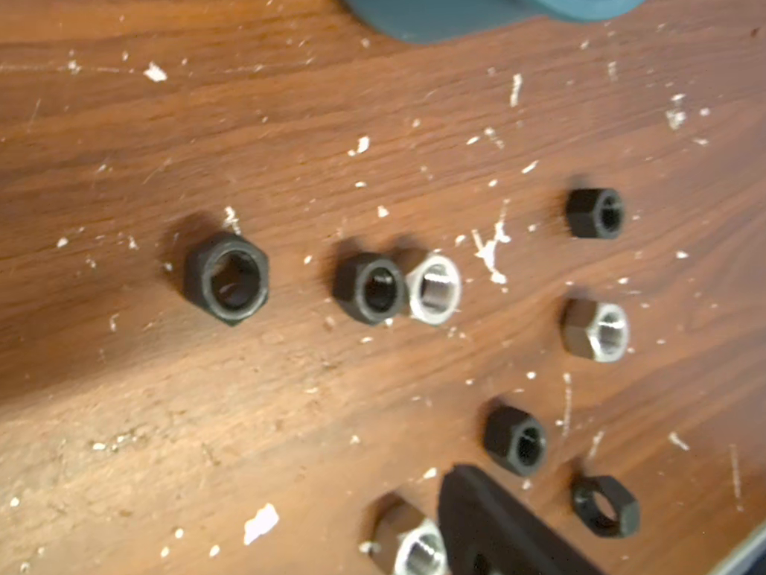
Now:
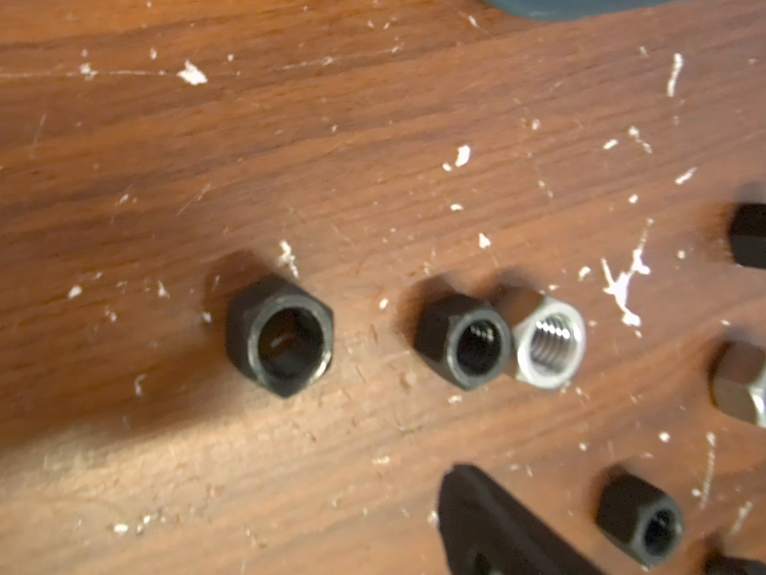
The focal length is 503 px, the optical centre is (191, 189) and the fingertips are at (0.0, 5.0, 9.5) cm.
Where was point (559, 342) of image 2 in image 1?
[441, 288]
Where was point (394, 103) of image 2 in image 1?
[309, 102]
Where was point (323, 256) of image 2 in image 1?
[259, 220]
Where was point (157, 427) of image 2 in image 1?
[128, 359]
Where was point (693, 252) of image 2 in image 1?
[540, 226]
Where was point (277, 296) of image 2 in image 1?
[224, 242]
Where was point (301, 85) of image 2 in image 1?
[238, 85]
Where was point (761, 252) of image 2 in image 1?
[586, 225]
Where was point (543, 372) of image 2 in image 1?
[431, 312]
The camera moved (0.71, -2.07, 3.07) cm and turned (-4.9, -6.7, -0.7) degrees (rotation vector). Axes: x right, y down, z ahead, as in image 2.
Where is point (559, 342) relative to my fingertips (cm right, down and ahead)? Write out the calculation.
Match in image 1: (441, 288)
Lens distortion: small
Without the rotation = (441, 288) rotated by (4.9, 6.7, 0.7) degrees = (514, 253)
Parallax in y = 253 − 342 = -89 px
Pixels from centre = 253 − 189 = 64 px
Depth = (focal length × move down − pixels from centre × move ahead) ÷ parallax = (503 × (-2.07) − 64 × 3.07) ÷ (-89) = (-1041.21 − 196.48) ÷ (-89) = -1237.69 ÷ (-89) = 13.9 cm
Right of the camera ≈ 10.2 cm
Down from the camera ≈ 3.9 cm
Offset = (right, down, depth) − fingertips = (10.2, 3.9, 13.9) − (0.0, 5.0, 9.5) = (10.2, -1.1, 4.4) cm
Between the fingers? no
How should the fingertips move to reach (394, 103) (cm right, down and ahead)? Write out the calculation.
Match in image 1: (309, 102)
Lens distortion: small
Without the rotation = (309, 102) rotated by (4.9, 6.7, 0.7) degrees = (377, 55)
Parallax in y = 55 − 103 = -48 px
Pixels from centre = 55 − 189 = -134 px
Depth = (focal length × move down − pixels from centre × move ahead) ÷ parallax = (503 × (-2.07) − (-134) × 3.07) ÷ (-48) = (-1041.21 − (-411.38)) ÷ (-48) = -629.83 ÷ (-48) = 13.1 cm
Right of the camera = (x − centre x) × depth ÷ focal length = (394 − 191) × 13.1 ÷ 503 = 5.3 cm
Down from the camera = (y − centre y) × depth ÷ focal length = (103 − 189) × 13.1 ÷ 503 = -2.2 cm
Offset = (right, down, depth) − fingertips = (5.3, -2.2, 13.1) − (0.0, 5.0, 9.5) = (5.3, -7.2, 3.6) cm
Between the fingers? no
